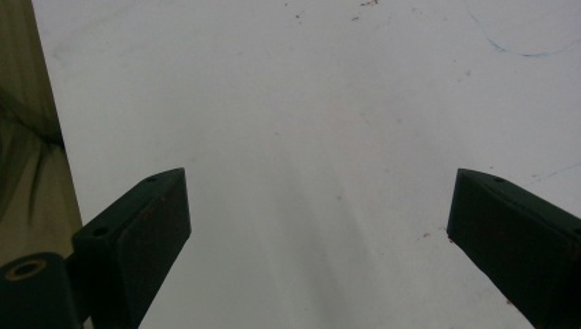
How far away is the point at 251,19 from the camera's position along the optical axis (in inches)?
8.53

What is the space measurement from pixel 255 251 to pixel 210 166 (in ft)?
0.206

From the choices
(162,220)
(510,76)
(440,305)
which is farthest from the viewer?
(510,76)

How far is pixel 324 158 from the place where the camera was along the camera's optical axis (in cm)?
19.5

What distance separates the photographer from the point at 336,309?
0.581ft

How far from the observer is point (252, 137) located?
0.657 feet

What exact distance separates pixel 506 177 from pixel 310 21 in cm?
16.6

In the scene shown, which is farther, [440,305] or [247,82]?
[247,82]

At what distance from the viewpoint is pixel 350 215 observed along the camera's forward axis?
0.187 m

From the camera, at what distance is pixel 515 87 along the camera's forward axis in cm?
19.5

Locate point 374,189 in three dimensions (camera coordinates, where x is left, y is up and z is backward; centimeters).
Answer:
(-5.4, -1.6, -18.9)

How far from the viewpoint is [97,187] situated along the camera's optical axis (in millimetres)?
202

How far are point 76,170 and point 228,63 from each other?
0.129 meters

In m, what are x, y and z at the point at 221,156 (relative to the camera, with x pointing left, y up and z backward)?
(0.046, 0.005, -0.199)

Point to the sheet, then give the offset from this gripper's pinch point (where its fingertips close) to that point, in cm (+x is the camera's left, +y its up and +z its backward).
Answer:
[307,124], offset (-0.3, 3.3, -8.7)

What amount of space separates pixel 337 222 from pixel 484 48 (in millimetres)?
155

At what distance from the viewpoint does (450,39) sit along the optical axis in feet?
0.670
